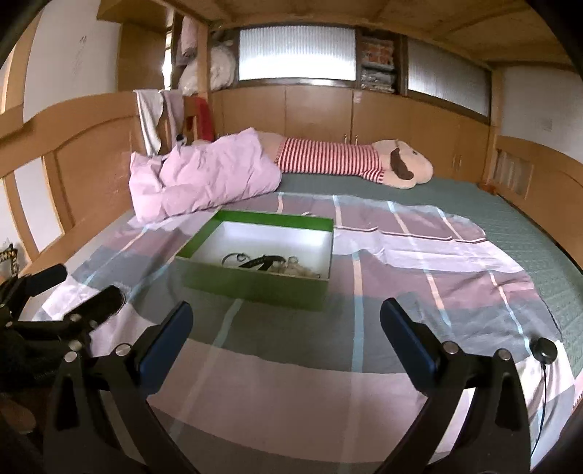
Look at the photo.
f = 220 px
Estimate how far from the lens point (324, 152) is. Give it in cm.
104.3 cm
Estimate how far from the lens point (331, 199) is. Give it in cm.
78.3 cm
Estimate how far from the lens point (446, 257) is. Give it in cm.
47.4 cm
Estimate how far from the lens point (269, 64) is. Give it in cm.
106.7 cm
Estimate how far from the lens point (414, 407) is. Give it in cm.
19.5 cm
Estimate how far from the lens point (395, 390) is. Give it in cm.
22.4 cm
